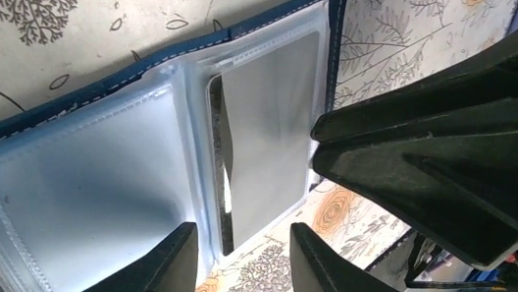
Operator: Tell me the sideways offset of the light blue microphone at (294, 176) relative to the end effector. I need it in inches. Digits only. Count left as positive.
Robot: Not in this picture.
